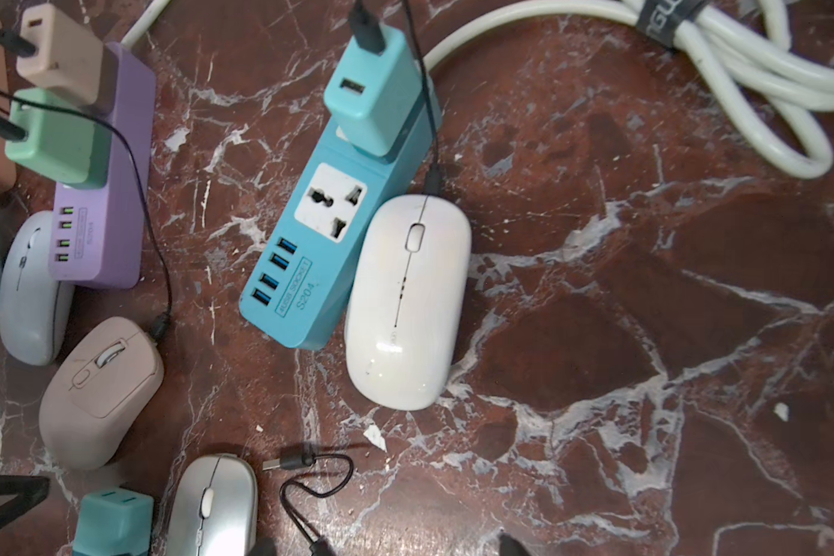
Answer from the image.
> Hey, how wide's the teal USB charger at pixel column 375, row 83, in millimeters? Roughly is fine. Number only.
39
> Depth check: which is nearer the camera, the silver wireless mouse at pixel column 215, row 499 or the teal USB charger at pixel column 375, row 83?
teal USB charger
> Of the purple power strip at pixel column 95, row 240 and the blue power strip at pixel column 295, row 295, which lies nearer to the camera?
blue power strip
